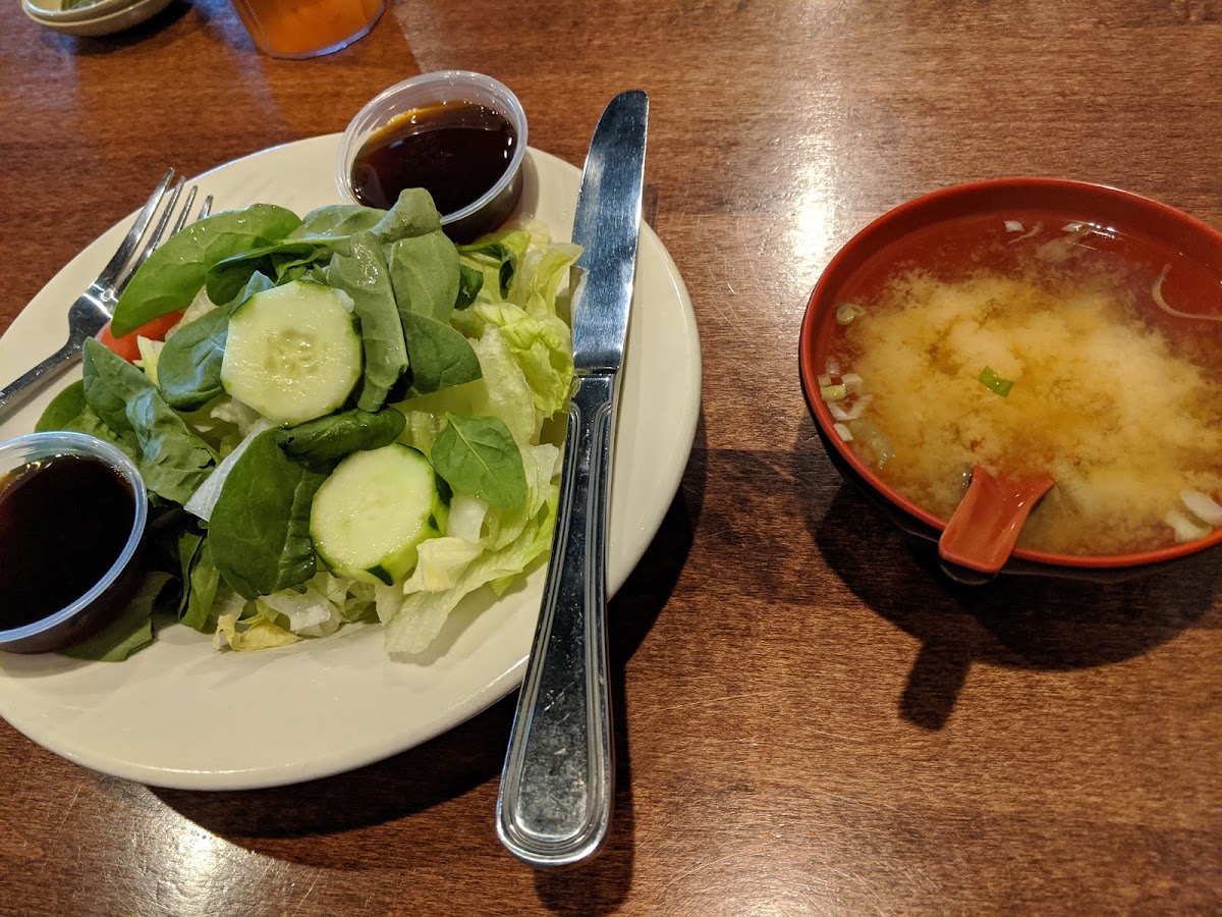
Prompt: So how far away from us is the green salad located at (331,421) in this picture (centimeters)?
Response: Estimated at 30.6 cm.

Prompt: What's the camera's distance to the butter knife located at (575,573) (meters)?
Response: Roughly 0.272 m.

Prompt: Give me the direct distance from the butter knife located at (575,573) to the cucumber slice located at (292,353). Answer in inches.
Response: Roughly 4.6 in in a straight line.

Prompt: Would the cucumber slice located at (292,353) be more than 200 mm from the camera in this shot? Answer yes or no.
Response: Yes.

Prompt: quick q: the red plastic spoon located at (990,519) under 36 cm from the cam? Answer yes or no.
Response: Yes.

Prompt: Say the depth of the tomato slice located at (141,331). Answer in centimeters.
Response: Approximately 37.0 cm.

